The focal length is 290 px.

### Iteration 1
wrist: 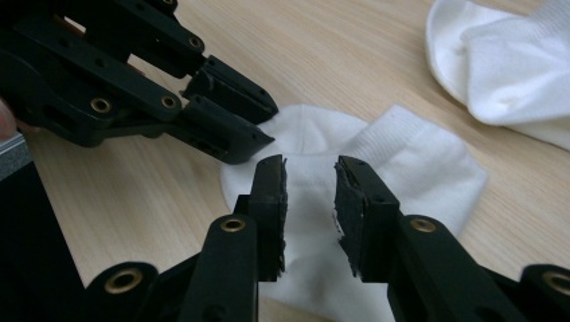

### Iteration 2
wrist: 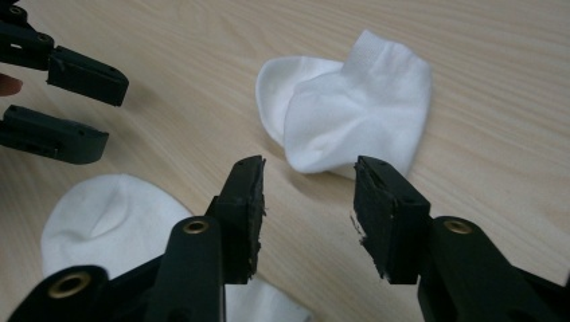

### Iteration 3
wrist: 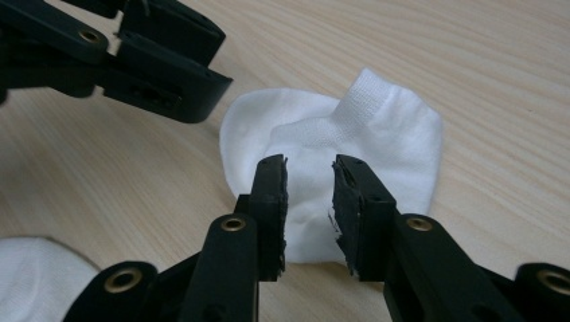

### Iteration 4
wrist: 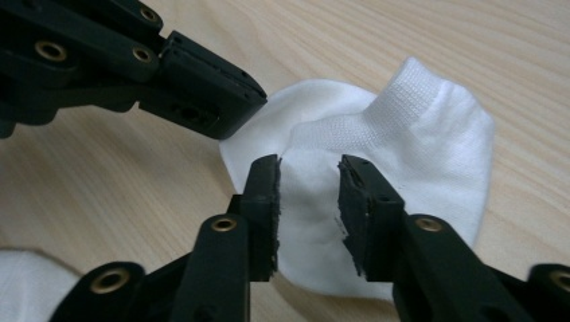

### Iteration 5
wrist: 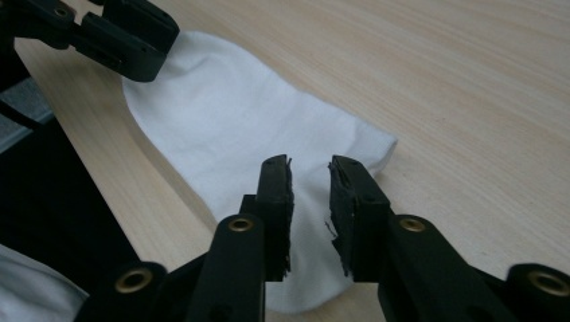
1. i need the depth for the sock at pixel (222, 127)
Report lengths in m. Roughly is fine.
around 0.17 m
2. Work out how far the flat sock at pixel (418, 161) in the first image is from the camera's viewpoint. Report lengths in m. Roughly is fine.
around 0.11 m
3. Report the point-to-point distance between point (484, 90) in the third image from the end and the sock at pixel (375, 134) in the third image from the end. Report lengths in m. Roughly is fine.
around 0.09 m
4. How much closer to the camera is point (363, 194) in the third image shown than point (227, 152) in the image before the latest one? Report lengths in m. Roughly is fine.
0.05 m
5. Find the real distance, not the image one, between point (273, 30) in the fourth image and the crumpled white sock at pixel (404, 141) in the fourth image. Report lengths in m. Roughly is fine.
around 0.11 m
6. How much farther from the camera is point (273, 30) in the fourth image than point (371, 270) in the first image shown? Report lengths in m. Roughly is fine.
0.10 m
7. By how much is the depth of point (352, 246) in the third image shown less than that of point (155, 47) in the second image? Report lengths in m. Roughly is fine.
0.17 m
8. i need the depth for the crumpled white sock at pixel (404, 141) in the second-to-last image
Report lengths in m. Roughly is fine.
around 0.11 m
